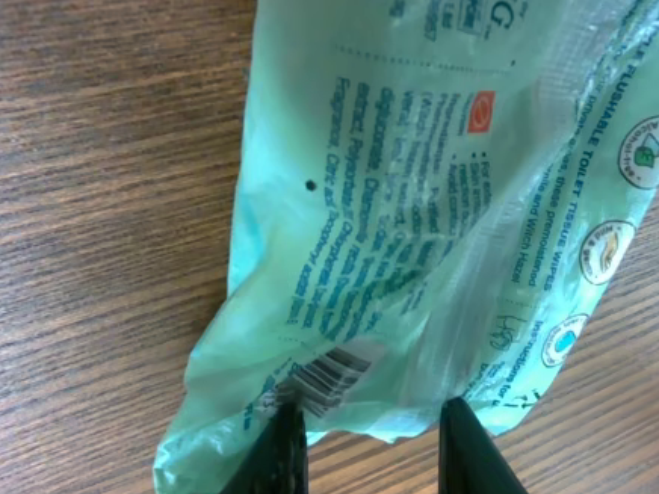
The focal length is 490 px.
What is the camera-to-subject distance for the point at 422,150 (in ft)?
0.226

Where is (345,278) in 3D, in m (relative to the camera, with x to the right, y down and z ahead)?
(0.003, 0.005, 0.076)

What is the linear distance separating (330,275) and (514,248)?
32 millimetres

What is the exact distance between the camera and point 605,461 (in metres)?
0.186

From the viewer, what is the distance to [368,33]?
6.2 centimetres

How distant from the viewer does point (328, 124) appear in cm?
6.7

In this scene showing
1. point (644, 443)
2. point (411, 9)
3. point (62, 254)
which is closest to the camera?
point (411, 9)

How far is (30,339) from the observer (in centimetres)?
8.6

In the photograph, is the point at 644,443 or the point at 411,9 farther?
the point at 644,443

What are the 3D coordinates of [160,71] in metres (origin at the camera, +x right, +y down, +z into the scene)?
(-0.024, -0.025, 0.074)

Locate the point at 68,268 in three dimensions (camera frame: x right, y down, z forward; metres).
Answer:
(-0.041, 0.003, 0.083)

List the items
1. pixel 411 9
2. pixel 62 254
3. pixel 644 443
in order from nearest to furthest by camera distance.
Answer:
pixel 411 9
pixel 62 254
pixel 644 443

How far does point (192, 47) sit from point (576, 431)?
171 mm

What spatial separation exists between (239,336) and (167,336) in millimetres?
21

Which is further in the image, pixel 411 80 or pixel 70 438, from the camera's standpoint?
pixel 70 438

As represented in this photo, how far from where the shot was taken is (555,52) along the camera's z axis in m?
0.067

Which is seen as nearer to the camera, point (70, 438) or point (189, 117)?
point (189, 117)

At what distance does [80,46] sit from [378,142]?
0.137ft

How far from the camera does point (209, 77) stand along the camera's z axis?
0.076 m

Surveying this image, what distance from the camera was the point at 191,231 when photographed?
86 mm

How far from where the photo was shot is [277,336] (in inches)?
3.16

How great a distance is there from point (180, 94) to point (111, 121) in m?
0.011
